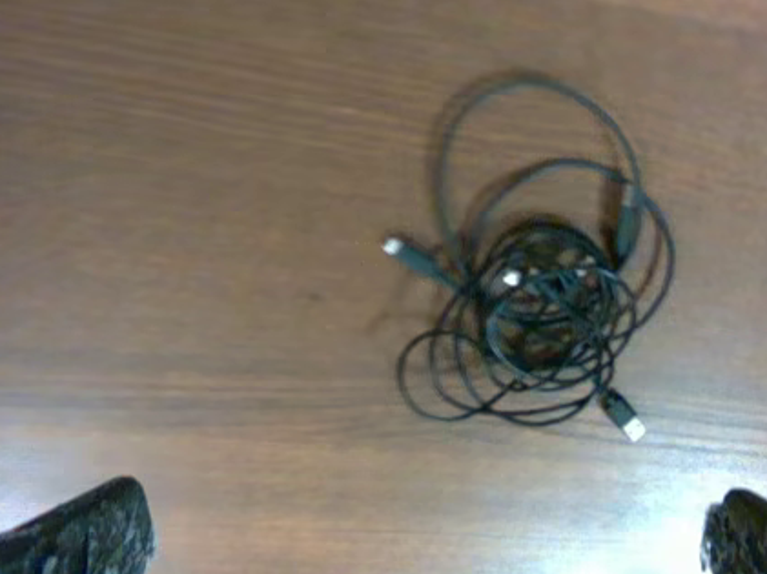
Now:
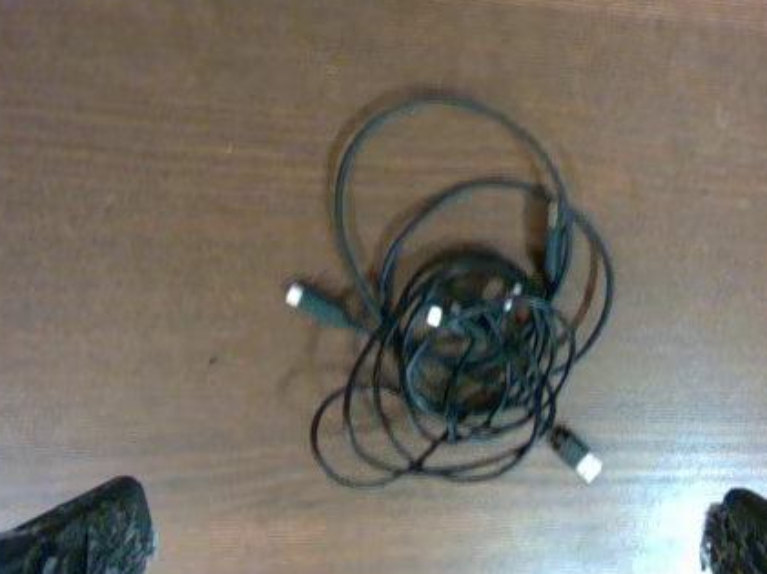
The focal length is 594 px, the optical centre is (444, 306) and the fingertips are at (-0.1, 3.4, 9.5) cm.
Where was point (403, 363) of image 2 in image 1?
[483, 316]
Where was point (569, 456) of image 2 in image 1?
[617, 417]
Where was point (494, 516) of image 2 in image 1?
[545, 463]
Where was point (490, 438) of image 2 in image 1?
[553, 390]
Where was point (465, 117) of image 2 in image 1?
[558, 101]
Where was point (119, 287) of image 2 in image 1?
[241, 223]
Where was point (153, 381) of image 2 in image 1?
[261, 310]
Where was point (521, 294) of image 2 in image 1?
[593, 264]
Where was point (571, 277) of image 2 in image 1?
[637, 255]
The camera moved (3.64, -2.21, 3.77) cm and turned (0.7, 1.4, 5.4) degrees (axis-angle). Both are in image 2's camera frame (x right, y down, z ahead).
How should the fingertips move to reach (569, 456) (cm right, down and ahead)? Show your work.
In image 1: (617, 417)
Lens distortion: small
Corrected for the turn = (617, 417) rotated by (-0.7, -1.4, -5.4) degrees = (612, 408)
Parallax in y = 408 - 456 = -48 px
Pixels from centre = 408 - 306 = 102 px
Depth = (focal length * move down - pixels from centre * move ahead) / parallax = (594 * (-2.21) - 102 * 3.77) / (-48) = (-1312.74 - 384.54) / (-48) = -1697.28 / (-48) = 35.4 cm
Right of the camera = (x - centre x) * depth / focal length = (569 - 444) * 35.4 / 594 = 7.4 cm
Down from the camera = (y - centre y) * depth / focal length = (456 - 306) * 35.4 / 594 = 8.9 cm
From the fingertips = (right, down, depth) - fingertips = (7.4, 8.9, 35.4) - (-0.1, 3.4, 9.5) = (7.5, 5.5, 25.9) cm
Between the fingers? no
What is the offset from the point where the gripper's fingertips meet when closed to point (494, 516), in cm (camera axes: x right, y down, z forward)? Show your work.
In image 1: (545, 463)
Lens distortion: small
Corrected for the turn = (545, 463) rotated by (-0.7, -1.4, -5.4) degrees = (545, 461)
Parallax in y = 461 - 516 = -55 px
Pixels from centre = 461 - 306 = 155 px
Depth = (focal length * move down - pixels from centre * move ahead) / parallax = (594 * (-2.21) - 155 * 3.77) / (-55) = (-1312.74 - 584.35) / (-55) = -1897.09 / (-55) = 34.5 cm
Right of the camera = (x - centre x) * depth / focal length = (494 - 444) * 34.5 / 594 = 2.9 cm
Down from the camera = (y - centre y) * depth / focal length = (516 - 306) * 34.5 / 594 = 12.2 cm
From the fingertips = (right, down, depth) - fingertips = (2.9, 12.2, 34.5) - (-0.1, 3.4, 9.5) = (3.0, 8.8, 25.0) cm
Between the fingers? no
